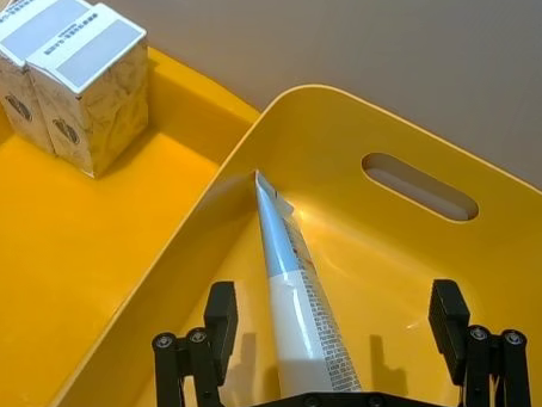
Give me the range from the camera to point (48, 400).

In camera coordinates, point (48, 400) has a depth of 28.2 cm.

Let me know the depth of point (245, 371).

Point (245, 371) is at a depth of 30.5 cm.

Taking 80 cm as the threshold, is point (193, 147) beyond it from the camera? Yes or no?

No.

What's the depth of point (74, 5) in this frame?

Point (74, 5) lies at roughly 28.4 cm from the camera.

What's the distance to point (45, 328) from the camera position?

The camera sees point (45, 328) at a depth of 29.8 cm.

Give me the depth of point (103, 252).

The camera's distance to point (103, 252) comes out to 32.4 cm.

